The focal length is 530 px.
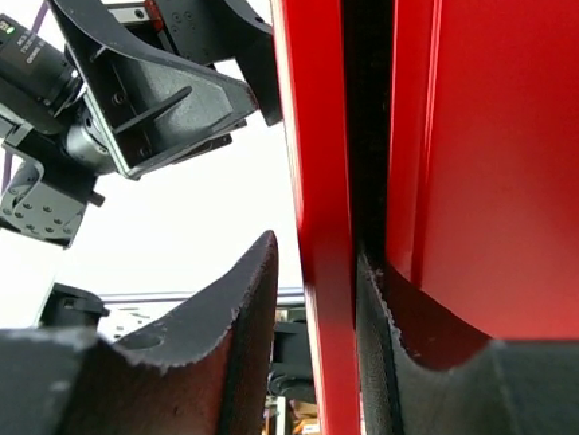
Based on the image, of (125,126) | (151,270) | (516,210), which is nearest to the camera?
(516,210)

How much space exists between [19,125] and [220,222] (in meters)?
0.581

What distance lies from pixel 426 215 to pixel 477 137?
0.023 m

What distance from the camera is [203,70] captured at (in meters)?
0.240

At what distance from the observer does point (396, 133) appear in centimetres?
10.8

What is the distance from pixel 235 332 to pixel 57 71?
1.019 ft

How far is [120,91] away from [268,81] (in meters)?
0.097

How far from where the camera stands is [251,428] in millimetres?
94

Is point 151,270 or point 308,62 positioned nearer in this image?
point 308,62

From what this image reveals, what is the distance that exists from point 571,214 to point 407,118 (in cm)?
4.8

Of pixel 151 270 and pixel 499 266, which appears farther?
pixel 151 270

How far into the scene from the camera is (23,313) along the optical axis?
0.517 meters

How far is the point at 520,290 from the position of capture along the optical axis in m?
0.135

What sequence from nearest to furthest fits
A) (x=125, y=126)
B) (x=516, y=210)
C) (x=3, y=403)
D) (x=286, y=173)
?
(x=3, y=403) < (x=516, y=210) < (x=125, y=126) < (x=286, y=173)

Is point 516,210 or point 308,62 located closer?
point 308,62

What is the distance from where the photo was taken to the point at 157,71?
9.92 inches

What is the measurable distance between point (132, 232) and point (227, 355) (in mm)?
916

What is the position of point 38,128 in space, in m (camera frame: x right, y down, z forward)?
(-0.160, -0.058, 0.342)

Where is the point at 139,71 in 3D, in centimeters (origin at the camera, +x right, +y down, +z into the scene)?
(-7.4, -7.2, 25.9)

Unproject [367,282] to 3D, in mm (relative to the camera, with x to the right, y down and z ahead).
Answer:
(15, 13, 104)

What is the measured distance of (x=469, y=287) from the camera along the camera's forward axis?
0.136 meters

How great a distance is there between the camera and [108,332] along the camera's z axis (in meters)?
0.597

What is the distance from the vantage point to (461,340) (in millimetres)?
75
